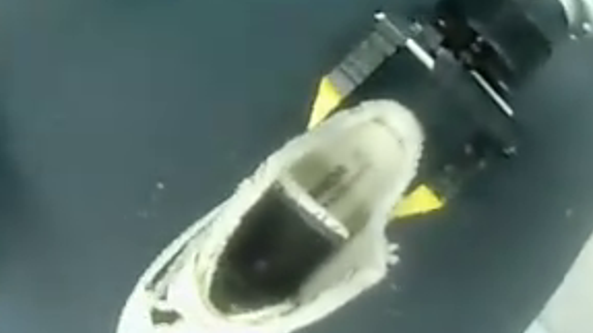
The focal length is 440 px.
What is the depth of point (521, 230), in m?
0.325
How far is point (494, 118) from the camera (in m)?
0.257
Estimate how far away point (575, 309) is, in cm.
103.7
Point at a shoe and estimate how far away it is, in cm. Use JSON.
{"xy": [296, 243], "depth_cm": 24.9}
